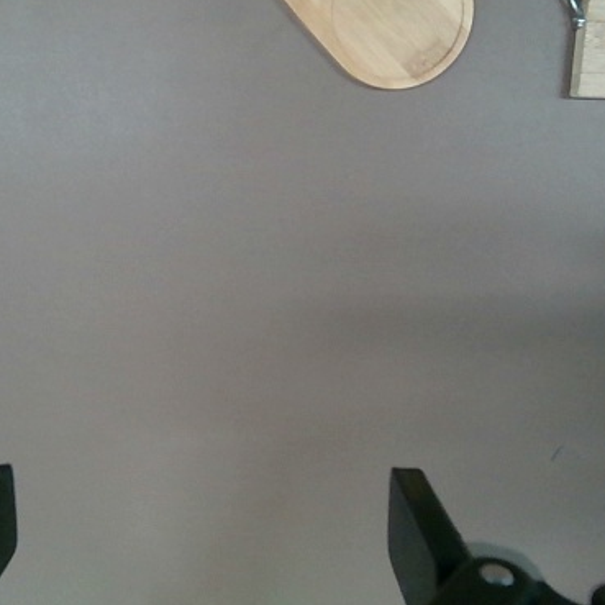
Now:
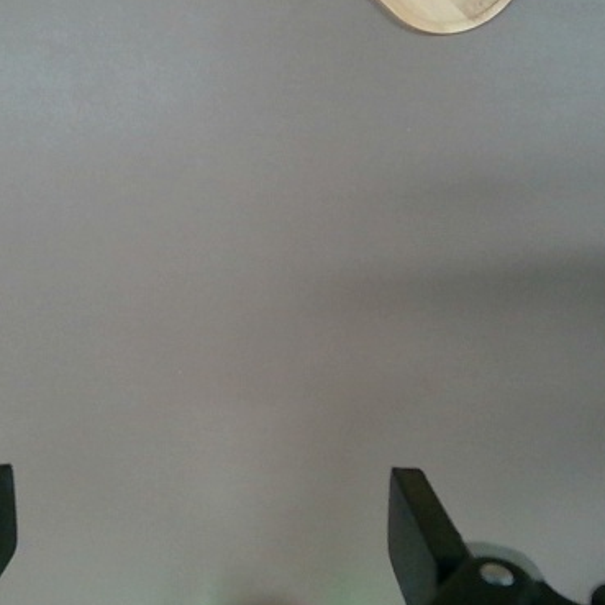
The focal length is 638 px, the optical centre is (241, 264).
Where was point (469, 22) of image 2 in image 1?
[412, 80]
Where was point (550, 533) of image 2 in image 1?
hidden
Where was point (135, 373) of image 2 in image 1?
[68, 399]
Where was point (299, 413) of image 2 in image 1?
[230, 449]
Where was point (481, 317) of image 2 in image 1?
[411, 362]
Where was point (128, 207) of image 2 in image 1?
[73, 233]
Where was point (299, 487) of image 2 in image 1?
[226, 523]
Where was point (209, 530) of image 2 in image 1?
[133, 563]
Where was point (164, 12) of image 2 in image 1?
[121, 46]
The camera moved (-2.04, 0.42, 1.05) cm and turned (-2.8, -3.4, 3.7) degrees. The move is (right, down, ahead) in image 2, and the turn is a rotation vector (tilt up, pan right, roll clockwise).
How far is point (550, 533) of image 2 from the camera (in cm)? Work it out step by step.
In image 1: hidden, so can't triangulate
Depth: about 66.8 cm
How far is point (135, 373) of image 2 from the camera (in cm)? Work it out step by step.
In image 1: (68, 399)
Lens distortion: small
Corrected for the turn = (68, 399) rotated by (2.8, 3.4, -3.7) degrees = (117, 375)
Disparity in x = 117 - 135 = -18 px
Pixels from centre = 117 - 241 = -124 px
Depth = (focal length * move right - pixels from centre * move ahead) / disparity = (638 * (-2.04) - (-124) * 1.05) / (-18) = (-1301.52 - (-130.2)) / (-18) = -1171.32 / (-18) = 65.1 cm
